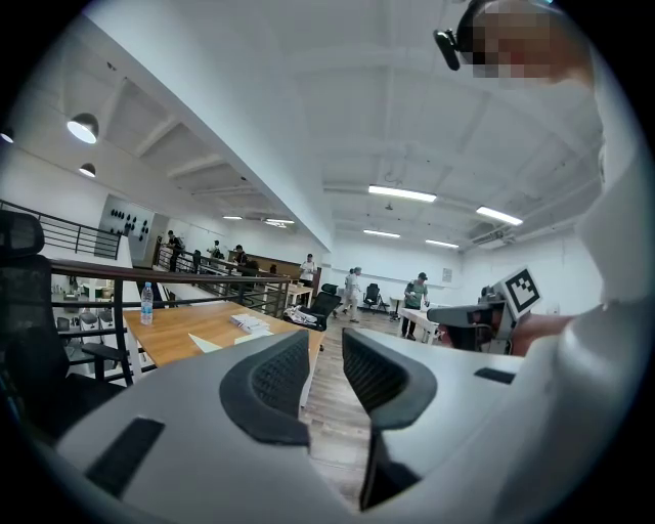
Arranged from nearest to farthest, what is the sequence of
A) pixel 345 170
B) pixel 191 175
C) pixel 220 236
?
pixel 345 170, pixel 191 175, pixel 220 236

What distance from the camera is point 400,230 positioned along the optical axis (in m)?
5.41

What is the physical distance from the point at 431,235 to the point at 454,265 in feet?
6.31

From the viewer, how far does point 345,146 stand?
259.6 cm

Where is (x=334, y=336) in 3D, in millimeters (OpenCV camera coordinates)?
(179, 1639, 2939)

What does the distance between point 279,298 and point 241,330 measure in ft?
6.80

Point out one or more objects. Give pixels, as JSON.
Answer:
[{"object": "pale sheet", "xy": [207, 346]}]

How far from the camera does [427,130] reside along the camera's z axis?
1.78 metres

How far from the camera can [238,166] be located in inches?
54.44

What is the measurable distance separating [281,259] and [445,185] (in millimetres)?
6215

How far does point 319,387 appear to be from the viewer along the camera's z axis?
138.5 centimetres

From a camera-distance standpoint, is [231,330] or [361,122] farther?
[361,122]

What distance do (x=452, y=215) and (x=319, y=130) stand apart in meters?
4.38

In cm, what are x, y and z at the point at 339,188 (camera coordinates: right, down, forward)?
(36.2, -176.3, 381.3)

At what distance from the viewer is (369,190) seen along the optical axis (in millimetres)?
2600

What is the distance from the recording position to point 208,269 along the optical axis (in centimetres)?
380.9

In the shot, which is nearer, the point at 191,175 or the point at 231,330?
the point at 231,330

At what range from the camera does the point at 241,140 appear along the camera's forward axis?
118.8 cm
